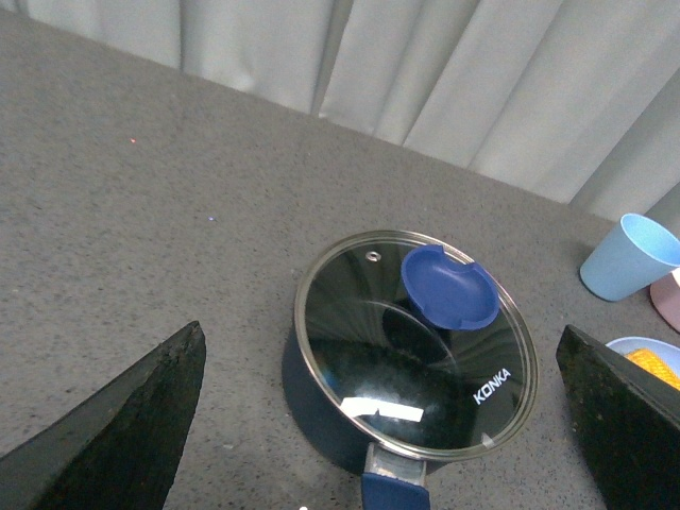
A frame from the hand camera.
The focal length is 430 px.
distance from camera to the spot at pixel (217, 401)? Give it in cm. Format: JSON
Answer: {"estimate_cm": 29.4}
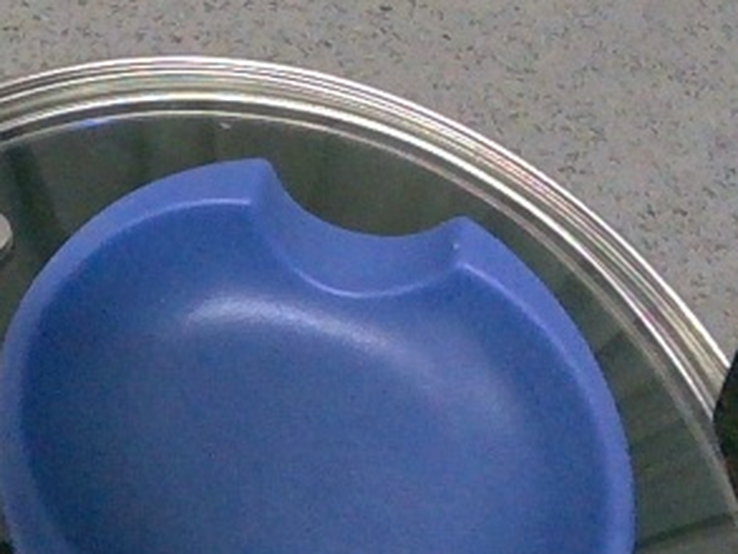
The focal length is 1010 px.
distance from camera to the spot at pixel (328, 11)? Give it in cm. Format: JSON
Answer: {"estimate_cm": 31.8}
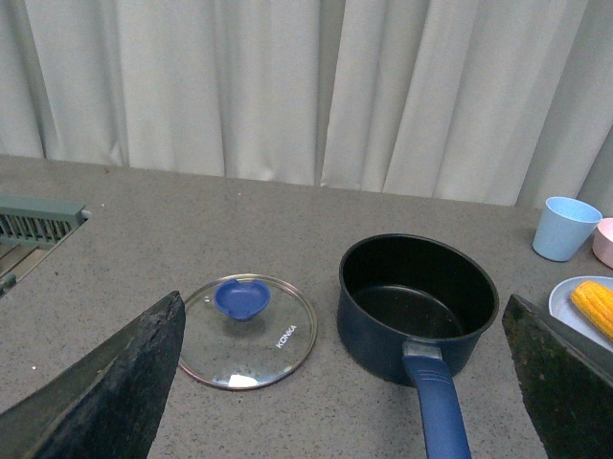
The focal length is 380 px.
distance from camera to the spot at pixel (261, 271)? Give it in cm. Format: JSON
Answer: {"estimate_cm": 54.2}
